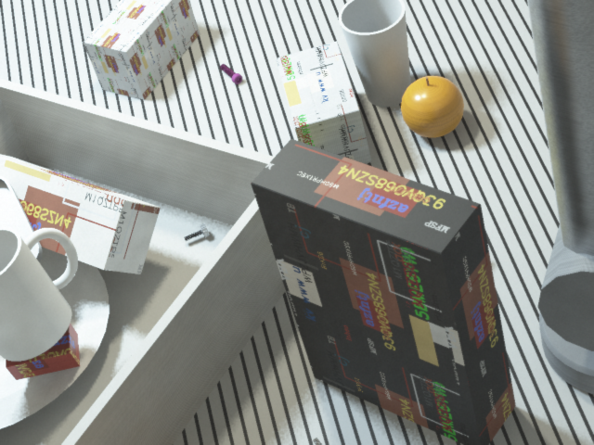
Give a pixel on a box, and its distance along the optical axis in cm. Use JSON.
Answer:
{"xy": [390, 289], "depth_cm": 119.2}

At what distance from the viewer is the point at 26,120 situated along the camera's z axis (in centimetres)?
163.2

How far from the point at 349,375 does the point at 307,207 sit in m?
0.228

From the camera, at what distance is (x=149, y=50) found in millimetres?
1716

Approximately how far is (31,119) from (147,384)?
435 millimetres

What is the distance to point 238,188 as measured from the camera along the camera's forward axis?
149.4 cm

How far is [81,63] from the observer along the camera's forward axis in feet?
5.927

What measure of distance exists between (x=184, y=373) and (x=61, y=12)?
2.292ft

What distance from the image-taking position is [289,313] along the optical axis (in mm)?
1455

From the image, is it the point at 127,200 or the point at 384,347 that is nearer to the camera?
the point at 384,347

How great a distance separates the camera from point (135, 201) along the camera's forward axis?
1466 millimetres

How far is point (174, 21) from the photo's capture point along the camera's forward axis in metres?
1.745

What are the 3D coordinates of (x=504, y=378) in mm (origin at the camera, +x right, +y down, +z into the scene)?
(180, 136, 1281)

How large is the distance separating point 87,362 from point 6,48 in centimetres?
58.2

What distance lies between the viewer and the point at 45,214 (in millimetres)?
1486

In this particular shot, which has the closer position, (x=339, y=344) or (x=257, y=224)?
(x=339, y=344)

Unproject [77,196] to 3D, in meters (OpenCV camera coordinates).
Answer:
(-0.219, -0.026, 1.470)

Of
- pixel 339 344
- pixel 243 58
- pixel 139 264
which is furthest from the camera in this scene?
pixel 243 58
